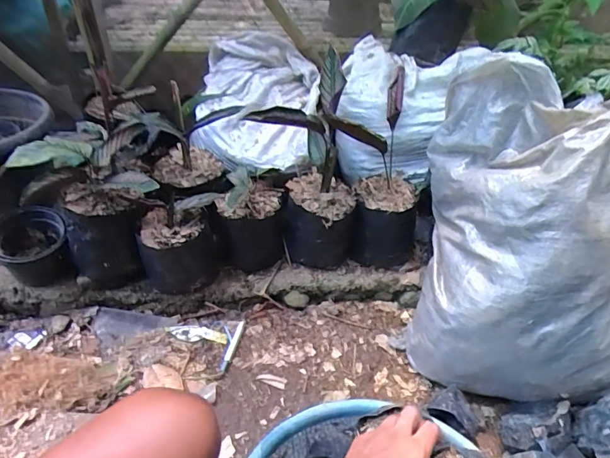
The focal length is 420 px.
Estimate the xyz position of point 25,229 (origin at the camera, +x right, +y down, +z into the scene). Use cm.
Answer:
(-59.6, 0.1, 90.5)

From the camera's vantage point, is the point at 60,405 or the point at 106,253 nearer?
the point at 60,405

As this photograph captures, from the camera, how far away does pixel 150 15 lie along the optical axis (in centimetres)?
138.8

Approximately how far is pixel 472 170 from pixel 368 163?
0.31 meters

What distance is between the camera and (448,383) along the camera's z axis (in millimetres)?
799

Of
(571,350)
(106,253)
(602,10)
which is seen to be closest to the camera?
(571,350)

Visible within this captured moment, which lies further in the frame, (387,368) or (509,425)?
(387,368)

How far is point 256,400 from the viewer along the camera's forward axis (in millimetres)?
828

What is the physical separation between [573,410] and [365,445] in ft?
1.80

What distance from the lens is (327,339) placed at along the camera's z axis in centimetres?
94.2

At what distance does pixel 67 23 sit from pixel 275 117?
0.85 metres

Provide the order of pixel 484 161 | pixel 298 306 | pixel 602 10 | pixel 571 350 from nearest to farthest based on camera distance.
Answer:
pixel 571 350 < pixel 484 161 < pixel 298 306 < pixel 602 10

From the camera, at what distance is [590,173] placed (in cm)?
63.9

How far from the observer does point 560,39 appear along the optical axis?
115.9 cm

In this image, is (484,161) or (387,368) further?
(387,368)

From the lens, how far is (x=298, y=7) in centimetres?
158.7

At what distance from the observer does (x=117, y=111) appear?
1.12 metres

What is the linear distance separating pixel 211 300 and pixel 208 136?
15.53 inches

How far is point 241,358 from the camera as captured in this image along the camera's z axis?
897 millimetres

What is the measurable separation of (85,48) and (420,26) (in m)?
0.89

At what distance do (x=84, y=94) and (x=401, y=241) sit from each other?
1.01m

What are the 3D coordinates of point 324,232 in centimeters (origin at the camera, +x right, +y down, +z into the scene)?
(4.2, 0.8, 92.8)

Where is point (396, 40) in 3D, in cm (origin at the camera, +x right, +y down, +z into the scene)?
(23.5, -48.5, 109.0)
